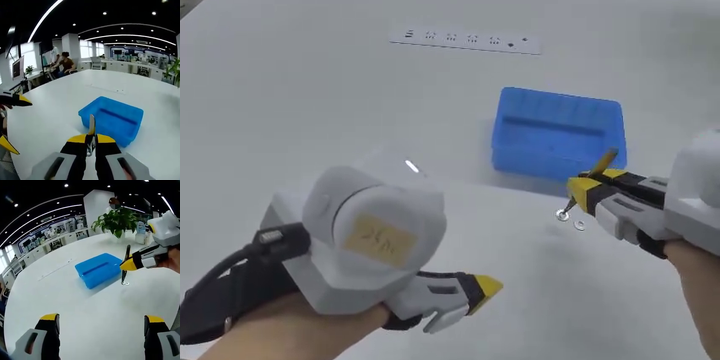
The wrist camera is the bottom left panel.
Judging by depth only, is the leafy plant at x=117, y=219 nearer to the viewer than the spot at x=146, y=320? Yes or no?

no

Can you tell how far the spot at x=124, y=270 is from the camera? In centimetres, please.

about 20.4 cm

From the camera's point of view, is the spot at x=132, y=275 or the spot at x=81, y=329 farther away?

the spot at x=132, y=275

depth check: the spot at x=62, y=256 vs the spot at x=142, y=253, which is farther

the spot at x=62, y=256

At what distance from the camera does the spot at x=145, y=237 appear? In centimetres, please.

about 50.1 cm

